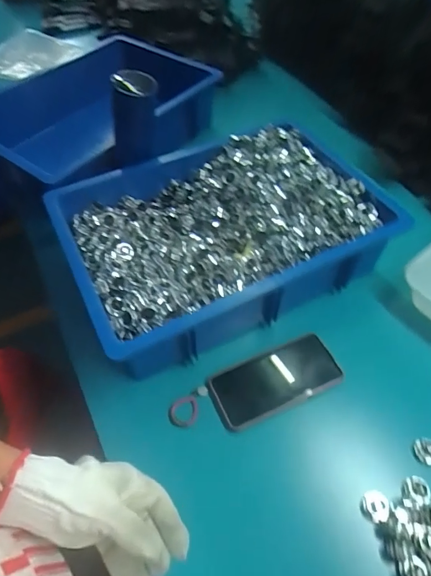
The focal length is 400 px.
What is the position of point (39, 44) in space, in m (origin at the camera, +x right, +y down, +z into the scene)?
(-0.575, -0.796, 1.315)

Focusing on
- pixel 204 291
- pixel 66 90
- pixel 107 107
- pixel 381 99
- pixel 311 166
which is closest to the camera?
pixel 204 291

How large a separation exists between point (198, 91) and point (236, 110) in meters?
0.156

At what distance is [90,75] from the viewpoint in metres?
0.964

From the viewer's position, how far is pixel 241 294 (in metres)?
0.499

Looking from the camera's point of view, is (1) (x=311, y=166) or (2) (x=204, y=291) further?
(1) (x=311, y=166)

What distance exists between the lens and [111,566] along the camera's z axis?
0.354 metres

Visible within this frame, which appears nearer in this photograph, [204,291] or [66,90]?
[204,291]

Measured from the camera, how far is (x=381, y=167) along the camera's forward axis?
2.943 feet

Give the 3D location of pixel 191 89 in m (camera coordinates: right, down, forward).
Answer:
(-0.055, -0.462, 0.936)

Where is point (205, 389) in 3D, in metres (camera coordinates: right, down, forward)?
(-0.014, 0.135, 0.534)

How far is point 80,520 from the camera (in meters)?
0.314

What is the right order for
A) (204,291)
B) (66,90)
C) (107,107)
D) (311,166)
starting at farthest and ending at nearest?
(66,90) → (107,107) → (311,166) → (204,291)

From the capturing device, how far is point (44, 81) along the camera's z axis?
1060mm

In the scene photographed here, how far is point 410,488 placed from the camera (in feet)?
1.505

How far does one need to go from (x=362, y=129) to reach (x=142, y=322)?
1.154 meters

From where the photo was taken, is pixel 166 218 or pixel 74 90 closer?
pixel 166 218

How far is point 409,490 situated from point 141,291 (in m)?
0.396

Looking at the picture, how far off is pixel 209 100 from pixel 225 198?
44.3cm

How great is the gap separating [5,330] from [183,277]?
1.164 metres

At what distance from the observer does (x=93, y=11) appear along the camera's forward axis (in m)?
1.593

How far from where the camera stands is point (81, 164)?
702 mm

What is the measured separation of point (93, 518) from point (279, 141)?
662mm
